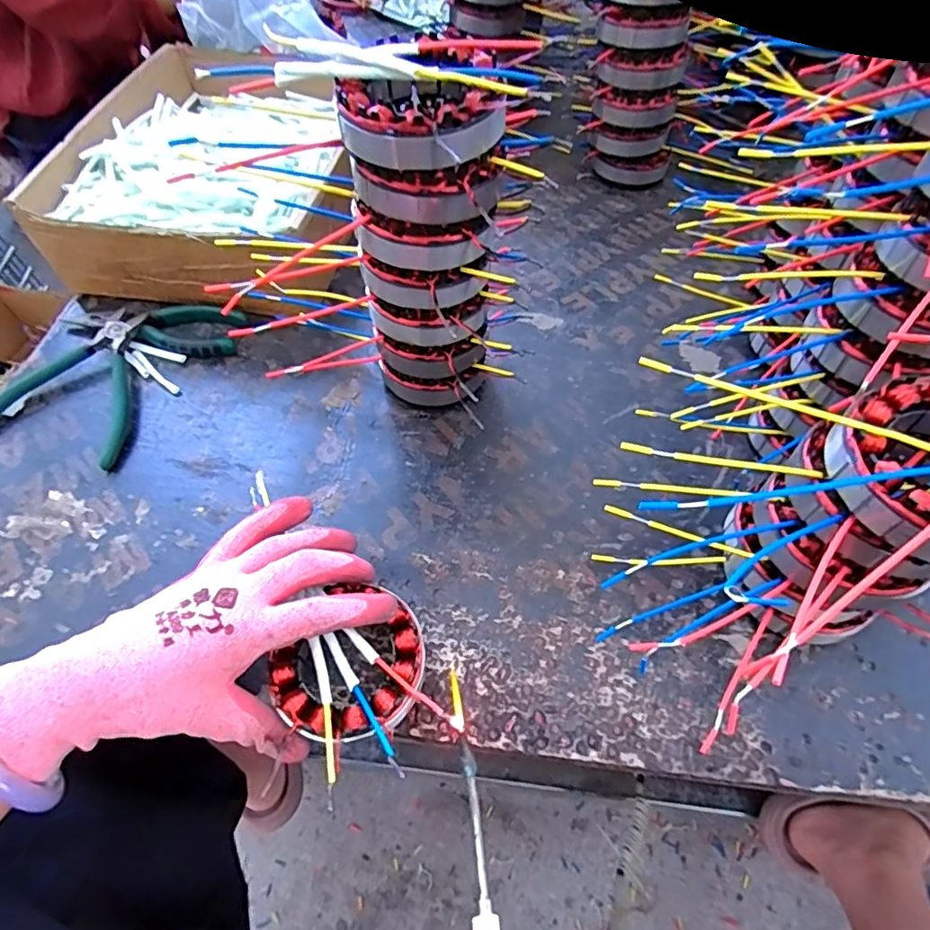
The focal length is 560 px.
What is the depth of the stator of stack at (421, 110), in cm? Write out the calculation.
Opposite edges: (339, 127), (505, 106)
Physical size ≈ 8.4 cm
Size in pixels = √((505 − 339)² + (127 − 106)²) = 167 px
Distance = focal length × physical size / size in pixels = 560 × 8.4 / 167 = 28.2 cm
